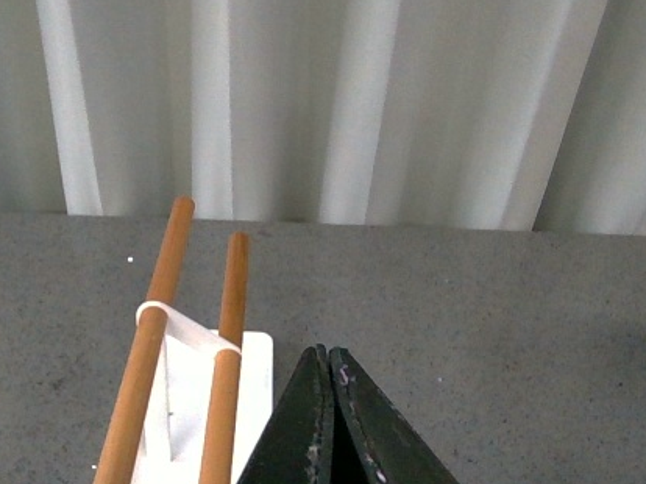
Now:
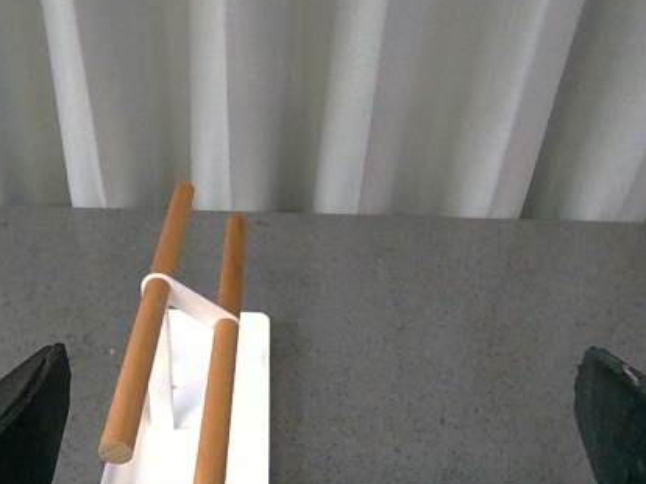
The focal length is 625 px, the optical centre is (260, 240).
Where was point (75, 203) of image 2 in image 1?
[71, 210]
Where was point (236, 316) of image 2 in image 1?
[238, 345]
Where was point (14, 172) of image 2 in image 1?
[8, 177]
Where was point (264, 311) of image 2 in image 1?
[267, 330]
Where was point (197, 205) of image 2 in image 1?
[197, 214]
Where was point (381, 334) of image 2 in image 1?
[390, 356]
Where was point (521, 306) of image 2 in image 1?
[537, 326]
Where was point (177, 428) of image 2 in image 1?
[173, 460]
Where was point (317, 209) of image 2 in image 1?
[322, 219]
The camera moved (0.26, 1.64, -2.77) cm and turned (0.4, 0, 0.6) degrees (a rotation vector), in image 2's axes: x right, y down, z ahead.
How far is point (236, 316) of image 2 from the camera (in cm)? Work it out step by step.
In image 1: (238, 345)
Lens distortion: small
Without the rotation = (238, 345) rotated by (-0.4, 0, -0.6) degrees = (239, 350)
Shift in y = 350 - 316 = 34 px
Pixels from centre = 350 - 240 = 110 px
Depth = (focal length · move down - pixels from centre · move ahead) / shift = (625 · 1.64 - 110 · (-2.77)) / 34 = (1025 - (-304.7)) / 34 = 1329.7 / 34 = 39.1 cm
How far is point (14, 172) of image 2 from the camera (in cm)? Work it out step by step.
In image 1: (8, 177)
Lens distortion: small
Without the rotation = (8, 177) rotated by (-0.4, 0, -0.6) degrees = (8, 184)
Shift in y = 184 - 172 = 12 px
Pixels from centre = 184 - 240 = -56 px
Depth = (focal length · move down - pixels from centre · move ahead) / shift = (625 · 1.64 - (-56) · (-2.77)) / 12 = (1025 - 155.12) / 12 = 869.88 / 12 = 72.5 cm
